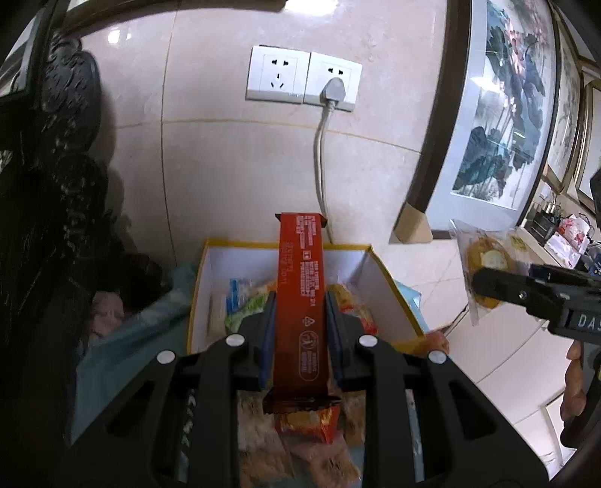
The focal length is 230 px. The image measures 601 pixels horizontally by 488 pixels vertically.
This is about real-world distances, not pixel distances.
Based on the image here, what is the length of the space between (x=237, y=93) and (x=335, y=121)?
16.0cm

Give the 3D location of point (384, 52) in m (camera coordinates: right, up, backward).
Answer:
(0.141, 0.312, -0.272)

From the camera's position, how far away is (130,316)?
1.122ft

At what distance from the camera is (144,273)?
1.062 feet

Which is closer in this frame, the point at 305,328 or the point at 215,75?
the point at 305,328

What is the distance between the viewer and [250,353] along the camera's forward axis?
0.075m

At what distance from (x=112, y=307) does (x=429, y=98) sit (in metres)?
0.732

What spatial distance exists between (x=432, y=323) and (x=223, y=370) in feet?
3.854

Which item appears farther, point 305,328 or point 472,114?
point 472,114

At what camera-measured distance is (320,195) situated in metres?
0.411

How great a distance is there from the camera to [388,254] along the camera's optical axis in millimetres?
548

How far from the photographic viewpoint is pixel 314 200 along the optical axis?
41.3 centimetres

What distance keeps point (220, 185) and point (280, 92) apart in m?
0.177

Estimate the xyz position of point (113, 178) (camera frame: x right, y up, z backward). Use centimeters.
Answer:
(-32.2, 10.5, -29.3)

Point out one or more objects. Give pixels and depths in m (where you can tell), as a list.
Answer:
- apple (438, 344): 0.323 m
- yellow box (391, 300): 0.375 m
- plugged cable (319, 150)
- long red snack bar (301, 300): 0.112 m

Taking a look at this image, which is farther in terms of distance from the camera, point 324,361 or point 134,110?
point 134,110

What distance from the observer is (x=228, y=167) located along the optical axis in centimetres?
34.3

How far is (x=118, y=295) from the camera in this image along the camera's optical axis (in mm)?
334
